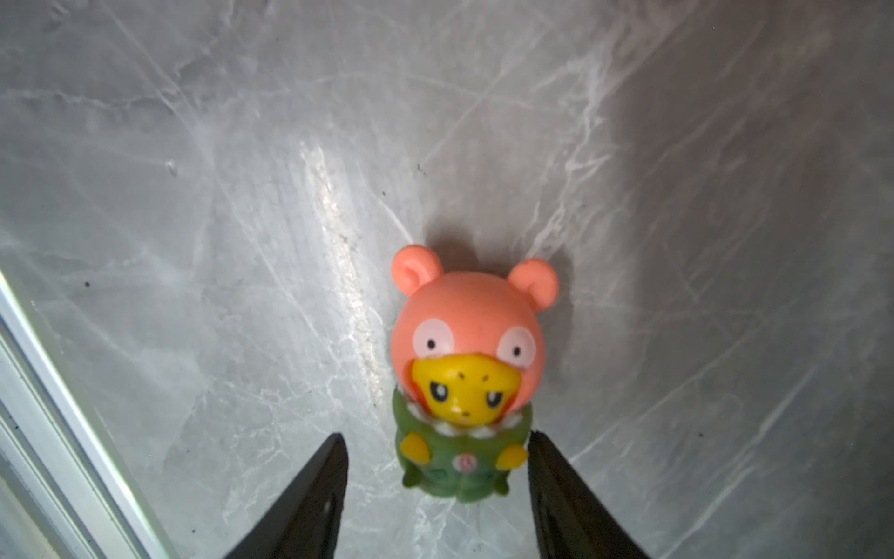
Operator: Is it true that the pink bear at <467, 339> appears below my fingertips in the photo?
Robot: no
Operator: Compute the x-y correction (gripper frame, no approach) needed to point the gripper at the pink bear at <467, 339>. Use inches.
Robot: 0.3 in right, 1.6 in up
